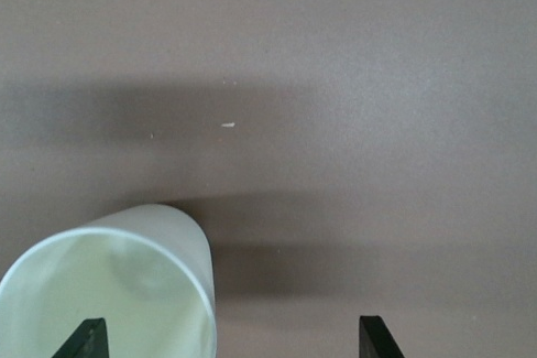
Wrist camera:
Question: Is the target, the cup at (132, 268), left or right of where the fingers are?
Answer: Left.

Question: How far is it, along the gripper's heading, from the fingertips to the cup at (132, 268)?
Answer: ~5.9 centimetres.

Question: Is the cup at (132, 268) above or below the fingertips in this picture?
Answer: Above.

